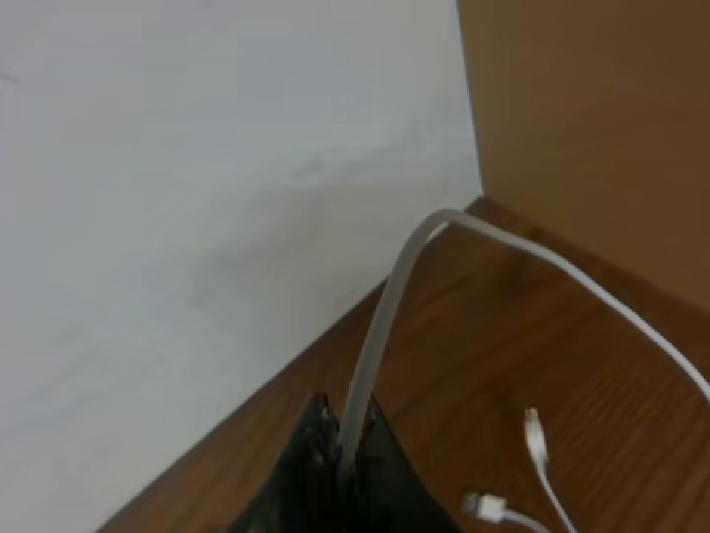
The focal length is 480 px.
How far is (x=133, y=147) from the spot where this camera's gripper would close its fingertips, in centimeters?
23.3

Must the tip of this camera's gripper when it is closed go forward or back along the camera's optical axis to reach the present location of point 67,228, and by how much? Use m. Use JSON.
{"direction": "forward", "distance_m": 0.170}

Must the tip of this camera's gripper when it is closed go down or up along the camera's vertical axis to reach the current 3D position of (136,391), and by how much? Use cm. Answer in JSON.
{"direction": "down", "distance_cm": 6.0}

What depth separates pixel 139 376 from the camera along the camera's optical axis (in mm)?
349

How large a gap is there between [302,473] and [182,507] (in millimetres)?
398

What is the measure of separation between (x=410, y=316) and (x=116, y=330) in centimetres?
25.1

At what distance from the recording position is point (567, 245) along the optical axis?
44.9cm

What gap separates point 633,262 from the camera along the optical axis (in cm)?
40.1

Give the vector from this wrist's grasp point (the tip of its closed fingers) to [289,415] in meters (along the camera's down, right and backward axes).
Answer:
(0.097, -0.053, -0.326)

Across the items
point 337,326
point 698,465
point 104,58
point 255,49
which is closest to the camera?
point 104,58

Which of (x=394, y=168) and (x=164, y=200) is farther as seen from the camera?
(x=394, y=168)

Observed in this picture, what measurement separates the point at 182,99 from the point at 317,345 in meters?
0.260

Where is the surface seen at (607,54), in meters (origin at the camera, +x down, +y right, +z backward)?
(-0.128, 0.152, -0.297)

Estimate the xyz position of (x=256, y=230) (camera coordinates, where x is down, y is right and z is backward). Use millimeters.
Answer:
(-27, -73, -351)

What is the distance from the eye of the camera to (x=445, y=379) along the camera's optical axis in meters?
0.403

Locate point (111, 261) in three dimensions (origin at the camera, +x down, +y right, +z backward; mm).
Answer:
(-3, -152, -291)

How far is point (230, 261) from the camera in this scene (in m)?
0.349

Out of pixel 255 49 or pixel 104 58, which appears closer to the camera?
pixel 104 58

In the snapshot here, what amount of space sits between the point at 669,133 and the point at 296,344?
32.4cm

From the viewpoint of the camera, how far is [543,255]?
1.469ft

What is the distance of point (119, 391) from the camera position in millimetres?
344

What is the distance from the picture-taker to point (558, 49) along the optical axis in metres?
0.322

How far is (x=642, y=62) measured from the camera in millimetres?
283

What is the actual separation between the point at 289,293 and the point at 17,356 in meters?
0.199

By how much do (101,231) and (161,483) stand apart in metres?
0.250

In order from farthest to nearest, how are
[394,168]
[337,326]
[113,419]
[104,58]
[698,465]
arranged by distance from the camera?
[337,326] → [394,168] → [113,419] → [698,465] → [104,58]

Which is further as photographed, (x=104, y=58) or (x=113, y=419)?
(x=113, y=419)
